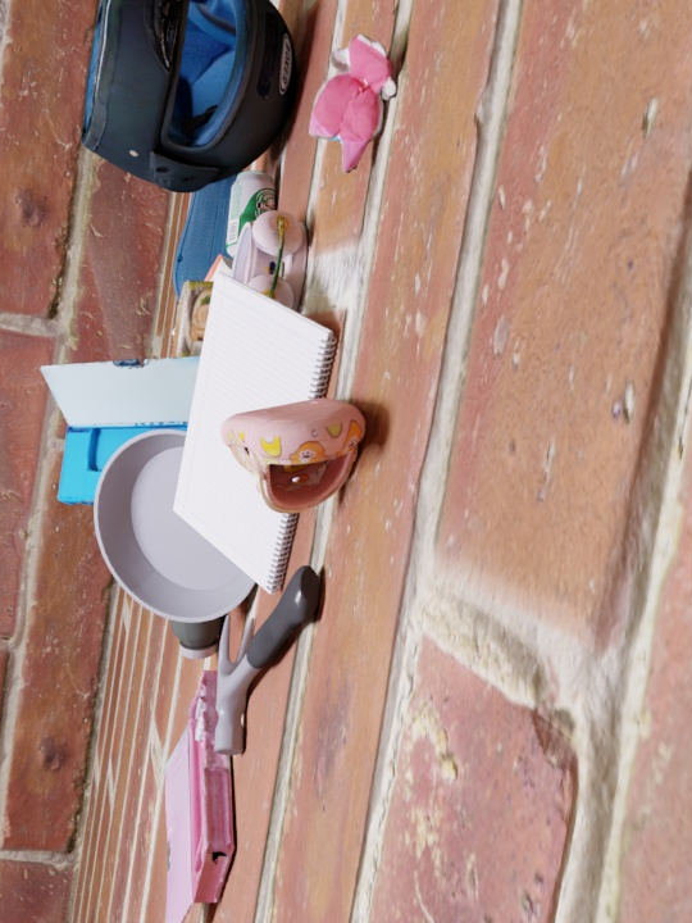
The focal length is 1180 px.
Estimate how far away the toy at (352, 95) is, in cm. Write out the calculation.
Opposite edges: (391, 62), (342, 170)
Actual size ≈ 9.2 cm
Size in the image = sqrt((391 - 342)^2 + (170 - 62)^2) = 119 px
Distance = focal length * actual size / size in the image = 1180 * 9.2 / 119 = 91.2 cm
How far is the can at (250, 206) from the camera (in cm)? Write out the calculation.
Opposite edges: (242, 172), (228, 264)
Actual size ≈ 10.9 cm
Size in the image = sqrt((242 - 228)^2 + (264 - 172)^2) = 93 px
Distance = focal length * actual size / size in the image = 1180 * 10.9 / 93 = 138.3 cm
